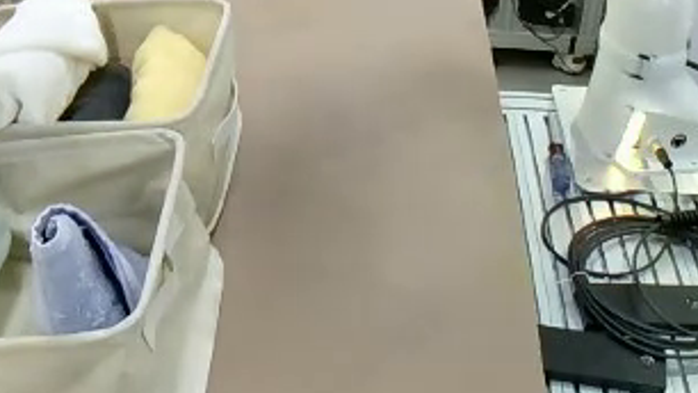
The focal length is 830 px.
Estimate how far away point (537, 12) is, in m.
2.618
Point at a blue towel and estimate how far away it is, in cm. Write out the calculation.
Pixel: (85, 277)
Opposite edges: (84, 212), (96, 331)
Size in pixels = √((96 - 84)² + (331 - 212)²) = 120 px
True size ≈ 7.3 cm
Distance from the camera = focal length · true size / size in pixels = 830 · 7.3 / 120 = 50.5 cm
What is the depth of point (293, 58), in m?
0.950
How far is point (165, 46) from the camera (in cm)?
77.9
